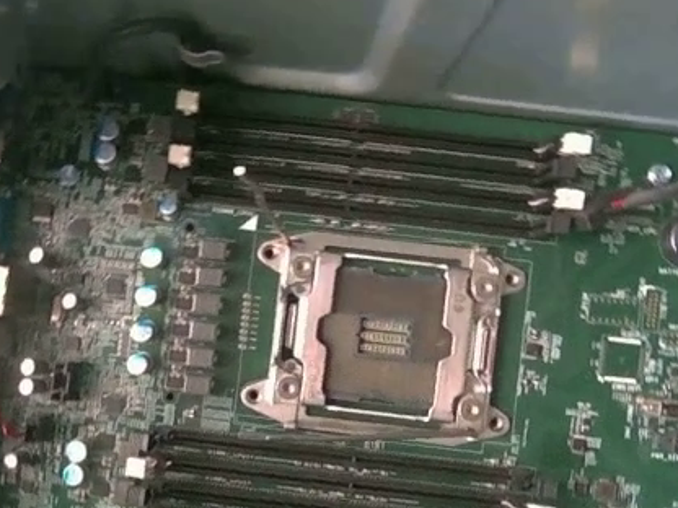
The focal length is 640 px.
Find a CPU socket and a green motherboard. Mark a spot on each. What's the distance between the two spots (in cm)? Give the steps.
CPU socket: at (383, 323), depth ≈ 24.7 cm
Green motherboard: at (181, 209), depth ≈ 25.2 cm
Difference across the image ≈ 9.0 cm
Depth difference = 25.2 − 24.7 = 0.5 cm
Total distance = √(difference across the image² + depth difference²) = √(9.0² + 0.5²) = 9.0 cm
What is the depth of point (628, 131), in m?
0.248
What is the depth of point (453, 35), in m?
0.198
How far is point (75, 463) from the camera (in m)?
0.247
